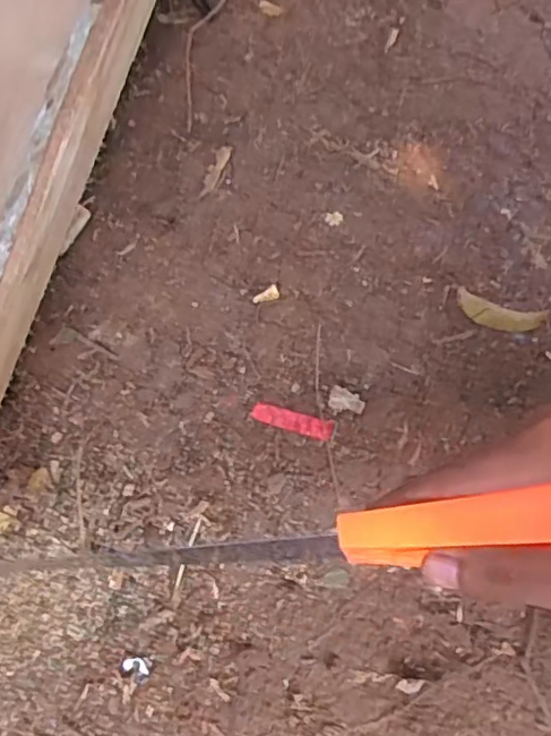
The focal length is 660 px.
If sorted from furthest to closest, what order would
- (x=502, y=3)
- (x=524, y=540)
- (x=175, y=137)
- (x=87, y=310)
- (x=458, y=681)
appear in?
(x=502, y=3)
(x=175, y=137)
(x=87, y=310)
(x=458, y=681)
(x=524, y=540)

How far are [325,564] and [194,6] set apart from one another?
0.489 meters

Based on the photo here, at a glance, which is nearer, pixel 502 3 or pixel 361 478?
pixel 361 478

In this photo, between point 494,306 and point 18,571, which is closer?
point 18,571

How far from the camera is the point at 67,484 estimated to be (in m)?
0.459

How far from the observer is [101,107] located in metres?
0.487

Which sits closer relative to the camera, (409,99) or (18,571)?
(18,571)

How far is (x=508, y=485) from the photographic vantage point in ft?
0.869

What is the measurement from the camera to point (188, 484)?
18.21 inches

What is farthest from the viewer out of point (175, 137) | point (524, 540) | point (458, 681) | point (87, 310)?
point (175, 137)

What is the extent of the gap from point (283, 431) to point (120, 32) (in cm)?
31.7

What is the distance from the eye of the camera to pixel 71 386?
475 millimetres

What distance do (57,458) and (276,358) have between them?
17.4 centimetres

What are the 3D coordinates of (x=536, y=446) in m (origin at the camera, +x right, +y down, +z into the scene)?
(0.101, 0.030, 0.262)

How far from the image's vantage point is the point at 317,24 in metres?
0.591

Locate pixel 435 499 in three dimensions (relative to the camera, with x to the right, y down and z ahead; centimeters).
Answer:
(6.5, 5.4, 27.5)

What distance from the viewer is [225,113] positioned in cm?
55.5

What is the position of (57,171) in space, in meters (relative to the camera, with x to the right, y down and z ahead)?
(-0.148, -0.133, 0.443)

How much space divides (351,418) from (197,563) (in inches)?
5.84

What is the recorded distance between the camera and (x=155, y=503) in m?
0.458

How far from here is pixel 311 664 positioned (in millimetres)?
434

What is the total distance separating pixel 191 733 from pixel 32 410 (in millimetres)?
242

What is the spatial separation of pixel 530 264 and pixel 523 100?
0.154 m
